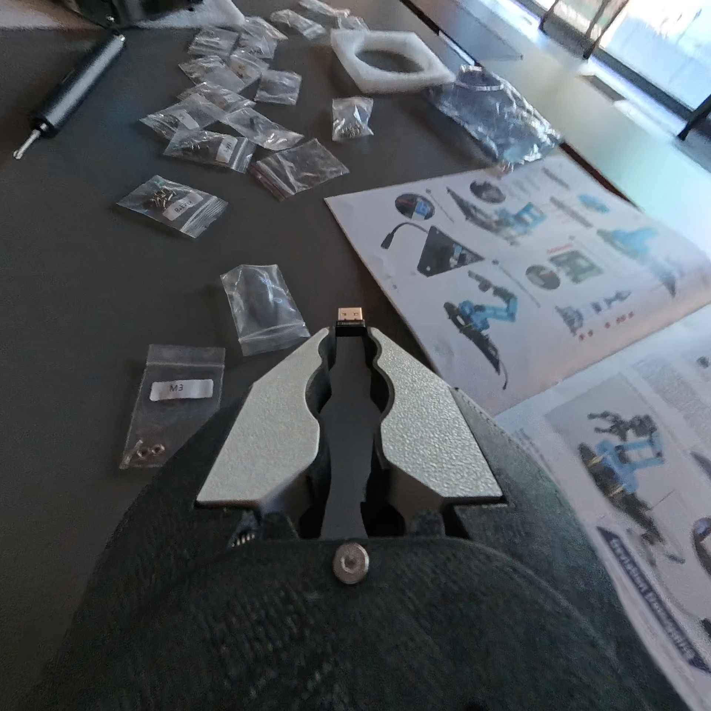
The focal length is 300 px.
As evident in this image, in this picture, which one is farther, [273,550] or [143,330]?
[143,330]

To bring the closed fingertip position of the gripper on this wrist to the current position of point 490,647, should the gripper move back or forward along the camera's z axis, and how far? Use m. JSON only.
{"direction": "back", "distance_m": 0.112}

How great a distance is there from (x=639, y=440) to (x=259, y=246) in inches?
10.85

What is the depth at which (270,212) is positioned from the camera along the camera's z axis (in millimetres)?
228

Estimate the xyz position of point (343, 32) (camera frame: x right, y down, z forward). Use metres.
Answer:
(-0.014, -0.391, 0.361)

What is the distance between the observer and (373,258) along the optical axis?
0.723 ft

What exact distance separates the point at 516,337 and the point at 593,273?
0.339ft

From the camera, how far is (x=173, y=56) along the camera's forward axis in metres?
0.31

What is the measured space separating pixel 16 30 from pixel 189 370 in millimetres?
414

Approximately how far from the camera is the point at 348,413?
167 mm

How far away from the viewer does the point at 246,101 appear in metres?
0.28

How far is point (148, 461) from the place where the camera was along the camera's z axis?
0.14m

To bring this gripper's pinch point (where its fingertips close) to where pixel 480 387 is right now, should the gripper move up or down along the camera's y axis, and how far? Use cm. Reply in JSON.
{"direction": "down", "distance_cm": 3.2}

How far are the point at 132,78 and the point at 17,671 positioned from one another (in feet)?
1.38

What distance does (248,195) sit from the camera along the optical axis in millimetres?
233

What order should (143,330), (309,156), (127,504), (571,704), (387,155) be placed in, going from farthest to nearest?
(387,155) > (309,156) > (143,330) > (127,504) > (571,704)

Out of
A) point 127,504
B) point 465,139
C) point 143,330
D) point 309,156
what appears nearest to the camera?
point 127,504

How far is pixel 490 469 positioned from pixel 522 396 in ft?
0.44

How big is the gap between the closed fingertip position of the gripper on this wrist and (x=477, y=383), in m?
0.09

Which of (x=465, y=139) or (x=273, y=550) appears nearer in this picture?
(x=273, y=550)

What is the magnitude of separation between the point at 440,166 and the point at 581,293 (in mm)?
175

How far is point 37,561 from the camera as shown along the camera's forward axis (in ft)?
0.40

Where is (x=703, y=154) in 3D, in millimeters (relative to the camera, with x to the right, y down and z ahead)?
(1718, -991, 1475)

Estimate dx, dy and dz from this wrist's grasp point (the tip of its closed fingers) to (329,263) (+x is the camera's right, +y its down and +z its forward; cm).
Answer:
(-1.7, -5.3, 6.1)

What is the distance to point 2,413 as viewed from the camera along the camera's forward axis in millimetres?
144

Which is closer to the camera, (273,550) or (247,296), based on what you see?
(273,550)

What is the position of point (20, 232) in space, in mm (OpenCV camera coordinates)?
(-213, -78, 190)
